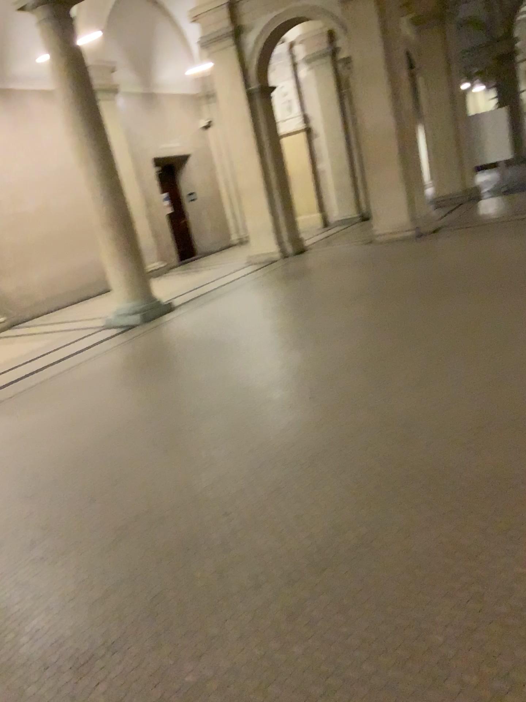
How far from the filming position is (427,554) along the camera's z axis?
2113 millimetres

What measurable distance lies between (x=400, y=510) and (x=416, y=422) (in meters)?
0.86

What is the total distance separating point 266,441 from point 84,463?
118 centimetres

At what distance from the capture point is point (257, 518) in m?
2.60

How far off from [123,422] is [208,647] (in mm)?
2536

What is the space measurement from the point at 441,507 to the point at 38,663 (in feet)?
5.25

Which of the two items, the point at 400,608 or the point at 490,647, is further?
the point at 400,608

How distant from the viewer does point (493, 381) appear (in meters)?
3.50

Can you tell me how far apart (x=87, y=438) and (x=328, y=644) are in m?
2.71

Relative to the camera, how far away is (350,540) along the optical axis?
7.52 ft

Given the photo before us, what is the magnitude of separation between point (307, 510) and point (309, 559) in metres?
0.35

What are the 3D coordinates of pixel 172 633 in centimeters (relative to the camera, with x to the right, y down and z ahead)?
(-31, 100, 201)

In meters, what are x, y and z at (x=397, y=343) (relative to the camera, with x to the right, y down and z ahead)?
(1.07, 0.00, 4.61)

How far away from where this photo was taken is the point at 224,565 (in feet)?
7.60

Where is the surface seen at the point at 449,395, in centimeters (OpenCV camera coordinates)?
(111, 30, 345)

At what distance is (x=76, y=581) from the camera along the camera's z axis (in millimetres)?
2432

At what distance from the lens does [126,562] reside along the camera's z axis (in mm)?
2490

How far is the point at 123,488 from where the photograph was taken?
126 inches

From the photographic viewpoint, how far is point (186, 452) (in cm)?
349
